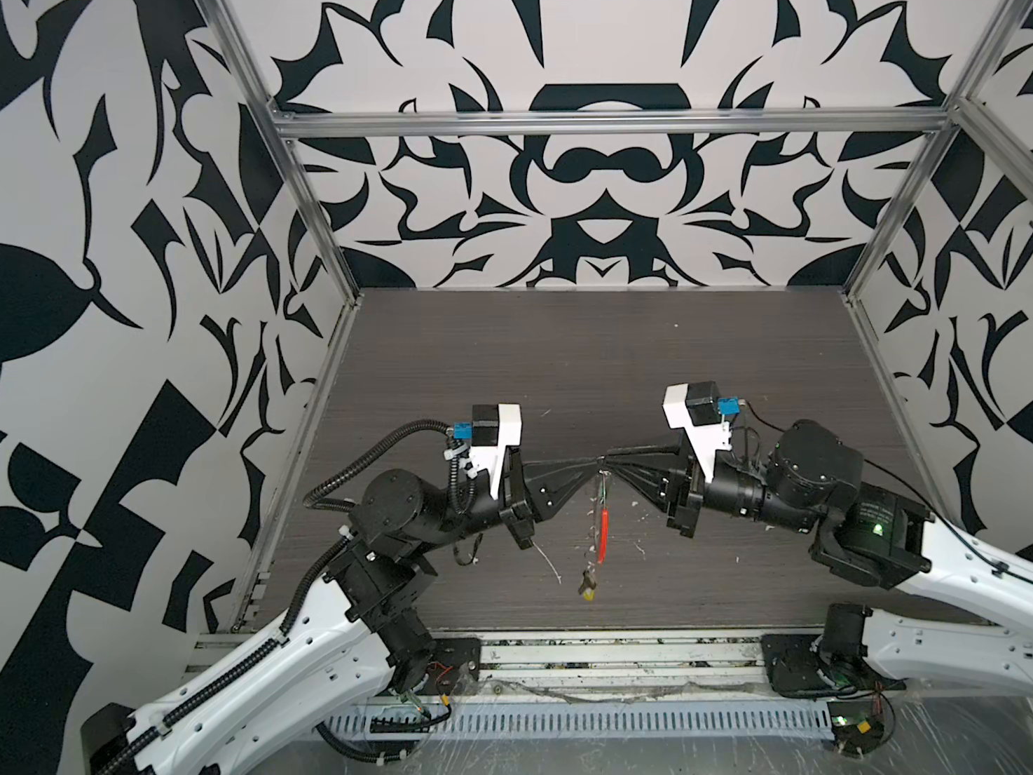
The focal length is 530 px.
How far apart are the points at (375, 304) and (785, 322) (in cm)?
95.6
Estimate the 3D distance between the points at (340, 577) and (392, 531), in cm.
10.7
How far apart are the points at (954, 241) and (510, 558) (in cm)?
95.1
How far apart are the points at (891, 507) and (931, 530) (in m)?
0.034
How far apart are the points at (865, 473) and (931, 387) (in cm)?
74.1
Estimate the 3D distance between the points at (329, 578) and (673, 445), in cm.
35.9
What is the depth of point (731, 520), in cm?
88.9
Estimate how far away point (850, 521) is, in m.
0.478
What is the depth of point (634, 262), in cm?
122.0
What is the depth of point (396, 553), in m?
0.501
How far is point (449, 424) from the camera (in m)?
0.504
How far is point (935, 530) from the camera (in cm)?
46.5
